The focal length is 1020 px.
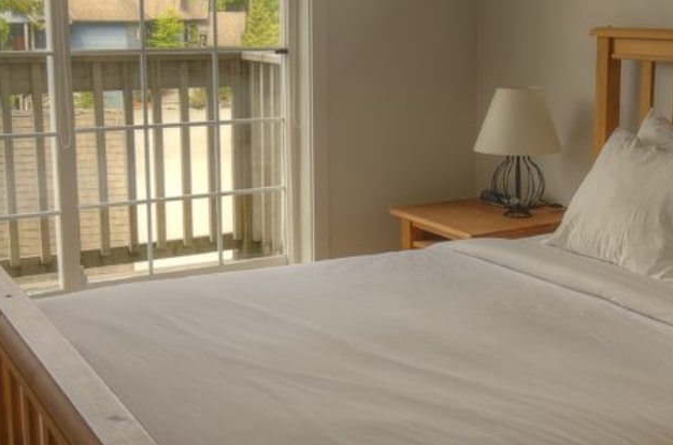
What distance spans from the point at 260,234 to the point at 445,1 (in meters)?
1.20

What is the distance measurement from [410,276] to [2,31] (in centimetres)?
166

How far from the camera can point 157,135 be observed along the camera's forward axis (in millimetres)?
3791

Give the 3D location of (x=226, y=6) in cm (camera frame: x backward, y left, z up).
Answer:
(-381, 41, 80)

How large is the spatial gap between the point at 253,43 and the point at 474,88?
965mm

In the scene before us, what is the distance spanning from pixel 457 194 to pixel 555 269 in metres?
1.59

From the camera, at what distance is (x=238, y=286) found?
8.91 ft

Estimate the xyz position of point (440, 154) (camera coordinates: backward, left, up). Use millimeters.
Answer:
(-4211, -432, 284)

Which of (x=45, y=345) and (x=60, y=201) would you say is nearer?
(x=45, y=345)

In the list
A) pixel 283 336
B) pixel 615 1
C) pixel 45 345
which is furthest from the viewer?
pixel 615 1

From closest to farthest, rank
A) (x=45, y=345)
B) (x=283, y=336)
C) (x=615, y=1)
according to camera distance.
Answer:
(x=45, y=345)
(x=283, y=336)
(x=615, y=1)

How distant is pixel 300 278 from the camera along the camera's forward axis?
280 centimetres

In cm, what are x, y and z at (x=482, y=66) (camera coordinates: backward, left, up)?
(-419, -61, 65)

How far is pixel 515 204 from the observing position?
12.7 feet

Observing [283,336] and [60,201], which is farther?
[60,201]

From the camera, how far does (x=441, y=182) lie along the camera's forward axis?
425 cm

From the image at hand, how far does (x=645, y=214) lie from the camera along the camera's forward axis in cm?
276

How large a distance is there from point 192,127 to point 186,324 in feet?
5.18

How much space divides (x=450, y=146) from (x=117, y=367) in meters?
2.39

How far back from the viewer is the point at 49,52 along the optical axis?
3.54 m

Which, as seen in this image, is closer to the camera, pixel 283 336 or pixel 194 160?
pixel 283 336

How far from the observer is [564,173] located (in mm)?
3835

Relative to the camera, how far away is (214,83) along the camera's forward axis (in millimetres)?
3855
